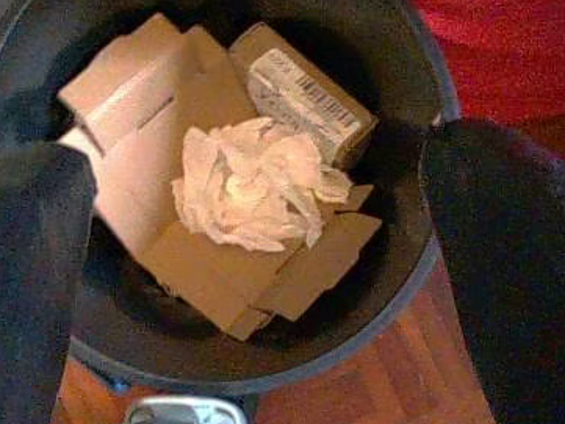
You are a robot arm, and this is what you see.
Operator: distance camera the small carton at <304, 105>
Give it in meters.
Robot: From the lens, the small carton at <304, 105> is about 0.501 meters away.
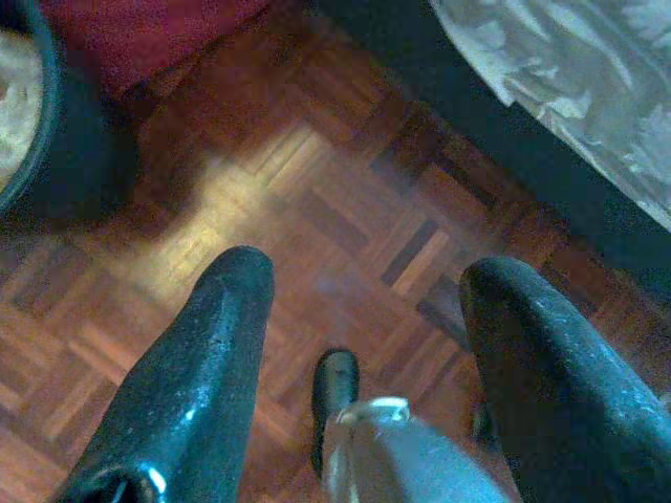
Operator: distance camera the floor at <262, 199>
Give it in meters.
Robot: From the lens, the floor at <262, 199> is about 0.650 meters away.
